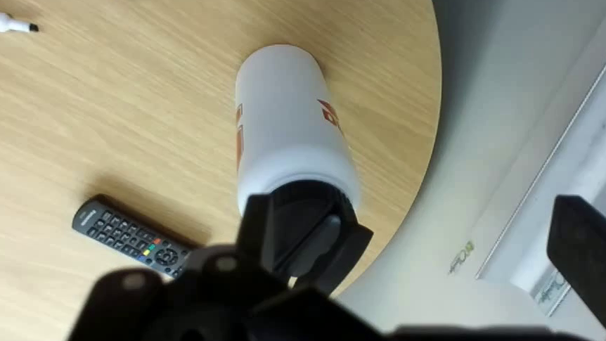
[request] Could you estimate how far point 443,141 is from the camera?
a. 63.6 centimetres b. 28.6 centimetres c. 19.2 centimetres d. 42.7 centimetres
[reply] a
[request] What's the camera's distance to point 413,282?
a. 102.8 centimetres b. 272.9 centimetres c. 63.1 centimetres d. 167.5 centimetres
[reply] c
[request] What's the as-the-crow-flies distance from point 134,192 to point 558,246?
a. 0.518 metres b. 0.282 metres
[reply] a
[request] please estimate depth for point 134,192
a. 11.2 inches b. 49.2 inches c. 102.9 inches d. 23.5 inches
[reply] d
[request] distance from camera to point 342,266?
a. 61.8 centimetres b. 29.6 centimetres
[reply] b
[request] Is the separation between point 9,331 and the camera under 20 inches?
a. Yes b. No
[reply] b
